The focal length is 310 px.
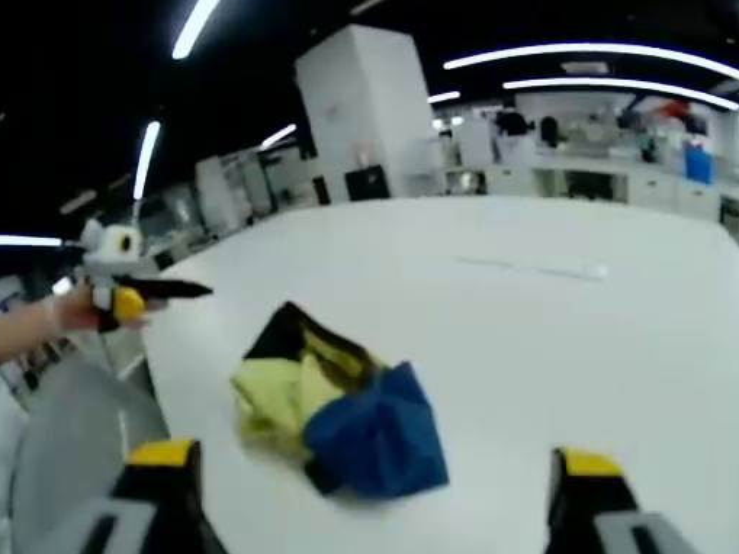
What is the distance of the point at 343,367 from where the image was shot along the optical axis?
0.929 ft

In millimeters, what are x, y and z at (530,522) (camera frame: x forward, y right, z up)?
(136, 113, -167)

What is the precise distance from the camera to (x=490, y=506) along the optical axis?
160 mm

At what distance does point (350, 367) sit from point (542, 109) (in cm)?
643.0

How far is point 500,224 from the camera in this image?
76.1 centimetres

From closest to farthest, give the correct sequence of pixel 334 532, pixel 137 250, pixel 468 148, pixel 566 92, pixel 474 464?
pixel 334 532
pixel 474 464
pixel 137 250
pixel 468 148
pixel 566 92

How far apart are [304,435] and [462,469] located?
129mm

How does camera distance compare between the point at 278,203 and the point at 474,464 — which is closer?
the point at 474,464

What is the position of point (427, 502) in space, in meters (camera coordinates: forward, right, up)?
(0.178, 0.044, -0.166)

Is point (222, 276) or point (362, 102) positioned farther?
point (362, 102)

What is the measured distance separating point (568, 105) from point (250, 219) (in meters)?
6.76

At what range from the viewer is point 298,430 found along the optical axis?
235 mm

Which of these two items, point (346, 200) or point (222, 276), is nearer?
point (222, 276)

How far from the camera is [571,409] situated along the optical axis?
0.21 meters

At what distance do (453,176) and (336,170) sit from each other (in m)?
1.31

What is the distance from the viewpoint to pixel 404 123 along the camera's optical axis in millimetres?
2872

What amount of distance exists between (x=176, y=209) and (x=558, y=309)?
6191 mm

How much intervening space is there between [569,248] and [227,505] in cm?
68.5

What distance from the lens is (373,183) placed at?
276.4cm

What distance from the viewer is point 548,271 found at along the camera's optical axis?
0.46m

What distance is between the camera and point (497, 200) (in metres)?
1.03

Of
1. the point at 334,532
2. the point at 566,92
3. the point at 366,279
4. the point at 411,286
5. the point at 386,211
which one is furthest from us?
the point at 566,92

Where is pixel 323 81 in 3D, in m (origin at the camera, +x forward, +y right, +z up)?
(2.812, -0.500, 2.151)
